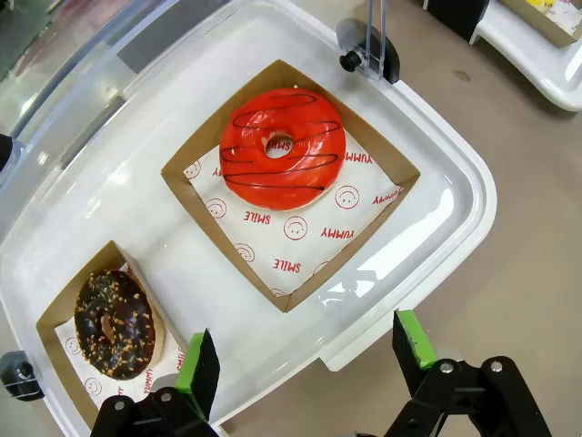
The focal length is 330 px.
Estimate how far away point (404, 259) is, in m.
0.227
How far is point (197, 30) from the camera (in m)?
0.271
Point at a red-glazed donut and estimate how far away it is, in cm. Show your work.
Position in the image: (285, 182)
Opposite edges: (220, 149), (345, 149)
Size in pixels = 345 - 220 = 125 px
Physical size: about 8.9 cm
Distance = focal length * physical size / size in pixels = 330 * 8.9 / 125 = 23.5 cm
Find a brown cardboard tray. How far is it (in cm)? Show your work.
Position in the image: (279, 75)
Opposite edges: (219, 248), (354, 113)
Size in pixels = sqrt((354 - 219)^2 + (248 - 113)^2) = 191 px
Physical size: about 13.9 cm
Distance = focal length * physical size / size in pixels = 330 * 13.9 / 191 = 24.0 cm
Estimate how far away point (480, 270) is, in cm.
22.4
